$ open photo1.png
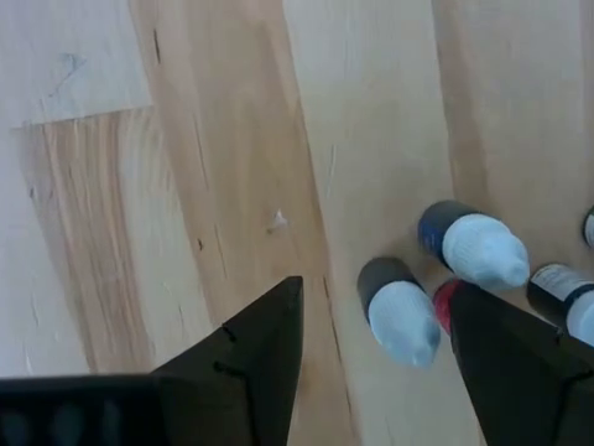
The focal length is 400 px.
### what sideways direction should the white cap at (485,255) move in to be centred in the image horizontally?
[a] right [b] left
b

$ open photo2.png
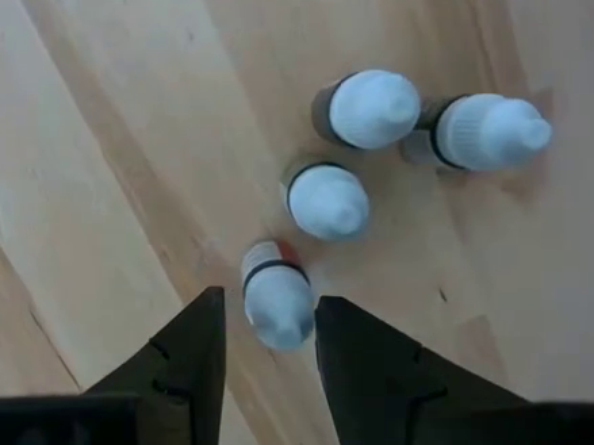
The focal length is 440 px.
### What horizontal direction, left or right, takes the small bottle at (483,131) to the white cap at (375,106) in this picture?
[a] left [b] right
a

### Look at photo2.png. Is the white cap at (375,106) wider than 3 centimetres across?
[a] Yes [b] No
b

